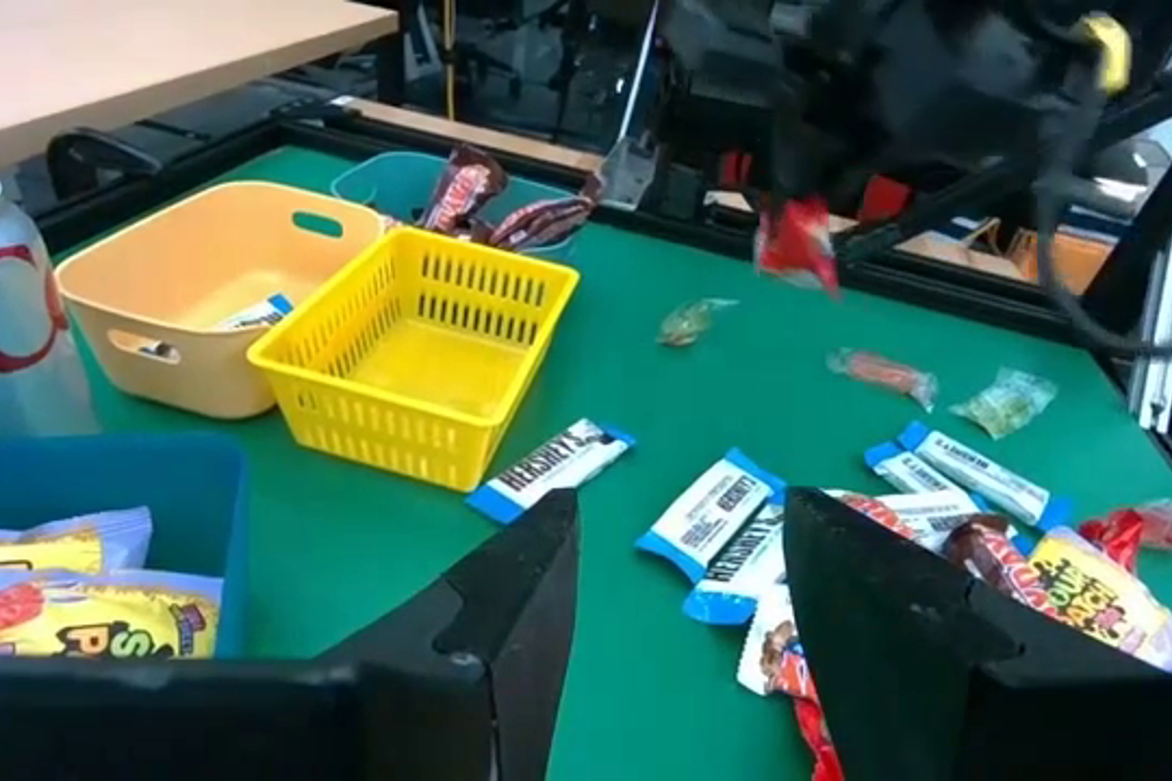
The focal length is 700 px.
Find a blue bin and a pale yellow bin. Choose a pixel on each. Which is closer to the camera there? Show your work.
Blue bin: pixel (18, 484), depth ~ 22.7 cm
Pale yellow bin: pixel (226, 250), depth ~ 41.6 cm
Comparison: 22.7 < 41.6
Closer: blue bin
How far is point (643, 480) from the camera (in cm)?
35.8
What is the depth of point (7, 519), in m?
0.230
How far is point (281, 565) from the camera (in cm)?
28.1
